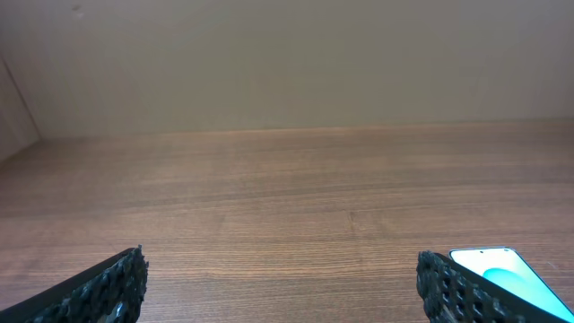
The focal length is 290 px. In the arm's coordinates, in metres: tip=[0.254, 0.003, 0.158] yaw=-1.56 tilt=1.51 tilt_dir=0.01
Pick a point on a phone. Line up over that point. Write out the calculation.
Phone: pixel (497, 263)
Where the gripper would land: below the picture
Error right in the picture ≈ 0.205 m
Error up in the picture ≈ 0.137 m
Picture right, in the arm's axes = (cos(yaw), sin(yaw)) = (cos(-1.56), sin(-1.56)) = (0.011, -1.000)
Picture up, in the arm's axes = (-sin(yaw), cos(yaw)) = (1.000, 0.011)
Move = error right * picture right + error up * picture up = 0.205 * (0.011, -1.000) + 0.137 * (1.000, 0.011) = (0.139, -0.203) m
Target = tip + move = (0.254, 0.003) + (0.139, -0.203) = (0.393, -0.200) m
Distance to move = sqrt(0.139^2 + (-0.203)^2) = 0.246 m
Lined up before the move (within 0.02 m)? 0.246 >= 0.02, so no
